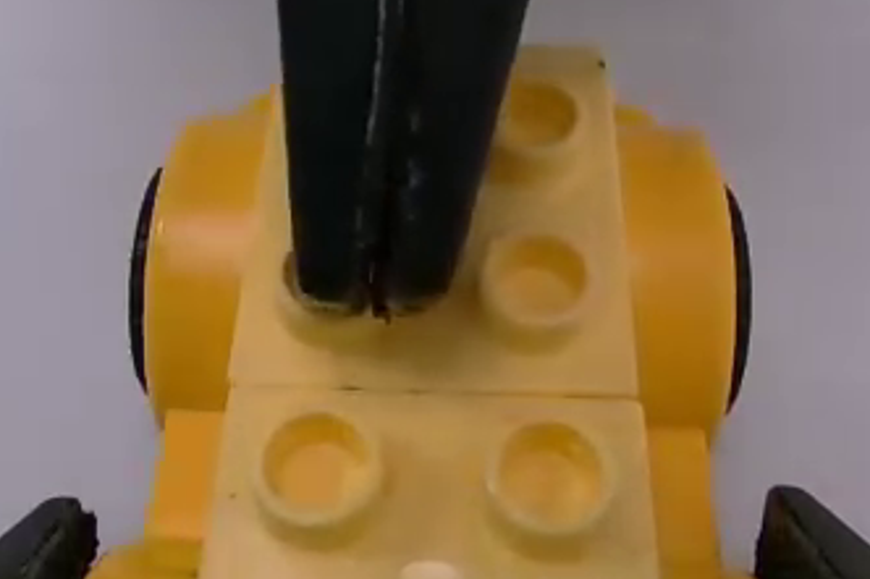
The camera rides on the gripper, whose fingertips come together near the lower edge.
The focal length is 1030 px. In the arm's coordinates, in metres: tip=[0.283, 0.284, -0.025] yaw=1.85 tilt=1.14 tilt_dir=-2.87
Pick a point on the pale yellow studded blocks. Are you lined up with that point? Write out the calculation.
Pale yellow studded blocks: pixel (436, 538)
Spot straight below the gripper: (427, 556)
Error right in the image ≈ 0.000 m
Error up in the image ≈ -0.010 m
Image right, in the arm's axes = (cos(yaw), sin(yaw)) = (cos(1.85), sin(1.85)) = (-0.276, 0.961)
Image up, in the arm's axes = (-sin(yaw), cos(yaw)) = (-0.961, -0.276)
Move = error right · image right + error up · image up = 0.000 · (-0.276, 0.961) + (-0.010) · (-0.961, -0.276) = (0.010, 0.003) m
New position = tip + move = (0.283, 0.284) + (0.010, 0.003) = (0.293, 0.287) m
Length of the move = √(0.010² + 0.003²) = 0.010 m
Lined up (within 0.02 m)? 0.010 < 0.02, so yes
